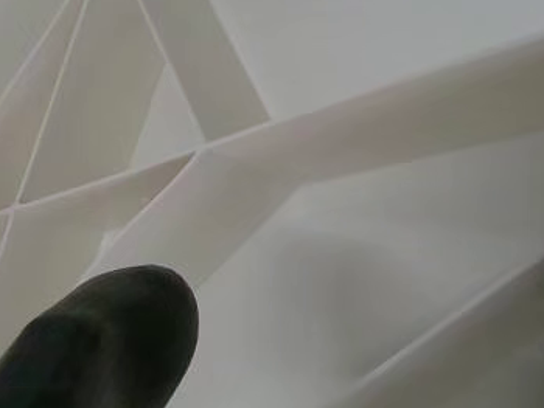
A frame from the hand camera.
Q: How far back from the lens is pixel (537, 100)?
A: From the viewpoint of this photo, pixel (537, 100) is 3.9 inches away.
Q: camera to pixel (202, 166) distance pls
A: The depth of pixel (202, 166) is 5.5 inches.
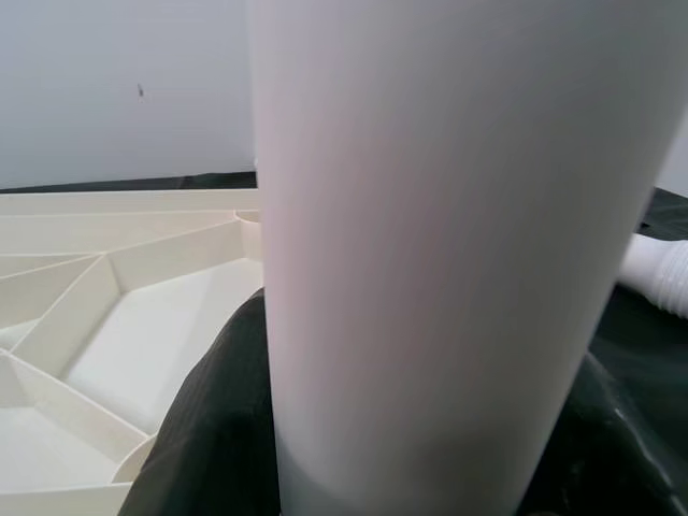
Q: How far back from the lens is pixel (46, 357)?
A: From the viewpoint of this photo, pixel (46, 357) is 7.0 inches away.
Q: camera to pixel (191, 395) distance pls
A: The depth of pixel (191, 395) is 2.4 inches.
